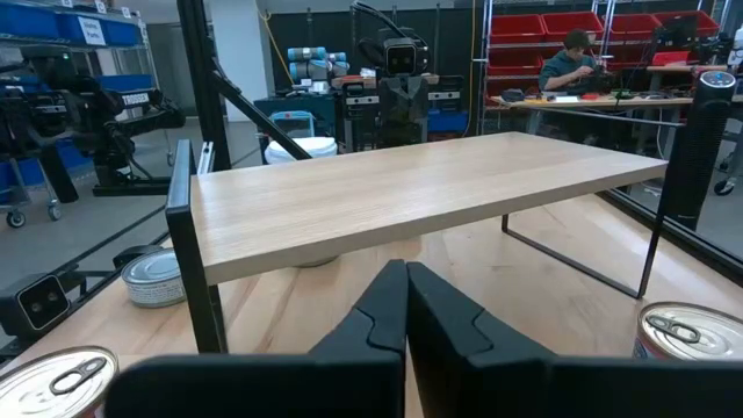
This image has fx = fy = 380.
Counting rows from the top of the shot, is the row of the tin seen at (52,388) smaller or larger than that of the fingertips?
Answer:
larger
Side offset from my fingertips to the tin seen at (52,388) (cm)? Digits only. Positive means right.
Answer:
-22.8
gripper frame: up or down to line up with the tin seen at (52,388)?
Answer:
down
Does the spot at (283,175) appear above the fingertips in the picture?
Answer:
yes
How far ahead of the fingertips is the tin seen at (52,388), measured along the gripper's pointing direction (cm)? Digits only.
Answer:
9.8
